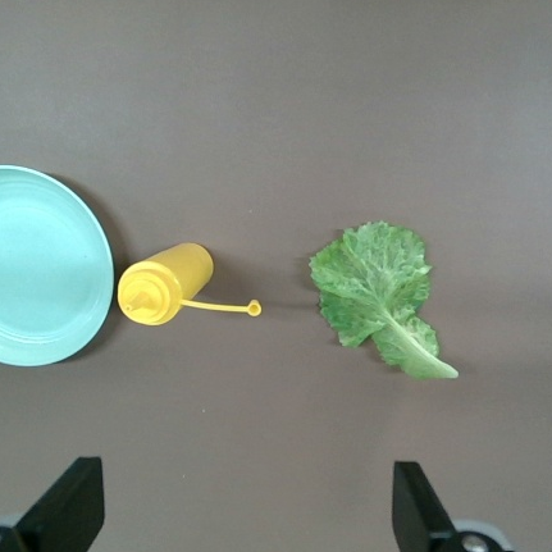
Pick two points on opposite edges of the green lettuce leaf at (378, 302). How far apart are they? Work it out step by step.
Physical size ≈ 14.1 cm
Edges: (359, 226), (395, 365)
Apparent size = sqrt((395 - 359)^2 + (365 - 226)^2) = 144 px
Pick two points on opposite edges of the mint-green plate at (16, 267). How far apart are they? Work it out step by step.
Physical size ≈ 19.7 cm
Edges: (15, 167), (15, 364)
Apparent size = 364 - 167 = 197 px
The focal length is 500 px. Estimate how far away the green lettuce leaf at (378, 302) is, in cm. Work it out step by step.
Distance from the camera = focal length * physical size / apparent size = 500 * 14.1 / 144 = 49.0 cm
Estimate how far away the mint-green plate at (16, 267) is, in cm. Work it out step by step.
Distance from the camera = focal length * physical size / apparent size = 500 * 19.7 / 197 = 50.0 cm
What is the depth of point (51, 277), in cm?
50.3
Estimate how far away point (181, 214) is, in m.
0.488
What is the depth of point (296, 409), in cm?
52.5
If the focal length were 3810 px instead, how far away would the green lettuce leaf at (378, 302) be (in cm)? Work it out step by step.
Distance from the camera = focal length * physical size / apparent size = 3810 * 14.1 / 144 = 373.1 cm
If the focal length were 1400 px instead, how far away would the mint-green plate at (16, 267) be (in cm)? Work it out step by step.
Distance from the camera = focal length * physical size / apparent size = 1400 * 19.7 / 197 = 140.0 cm
